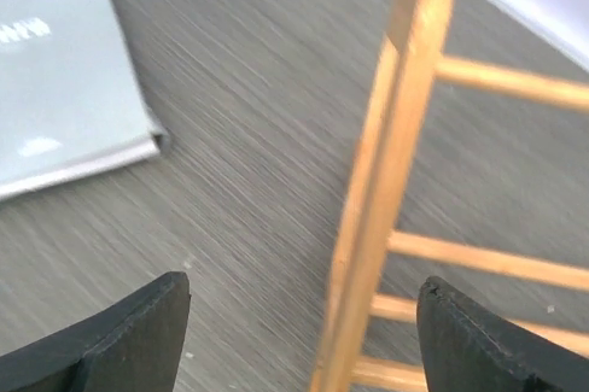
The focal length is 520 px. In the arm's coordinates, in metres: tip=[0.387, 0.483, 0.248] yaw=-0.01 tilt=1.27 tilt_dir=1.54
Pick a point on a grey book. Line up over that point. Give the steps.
Grey book: pixel (33, 118)
Where the gripper would land: (276, 375)
Offset right in the picture ≈ -0.180 m
Offset up in the picture ≈ 0.171 m
Picture right, in the arm's axes = (cos(yaw), sin(yaw)) = (cos(-0.01), sin(-0.01)) = (1.000, -0.010)
Picture up, in the arm's axes = (-sin(yaw), cos(yaw)) = (0.010, 1.000)
Move = offset right × picture right + offset up × picture up = -0.180 × (1.000, -0.010) + 0.171 × (0.010, 1.000) = (-0.178, 0.173) m
New position = tip + move = (0.387, 0.483) + (-0.178, 0.173) = (0.209, 0.656) m
Length of the move = √((-0.178)² + 0.173²) = 0.248 m
Lined up before moving (within 0.02 m)? 0.248 ≥ 0.02, so no
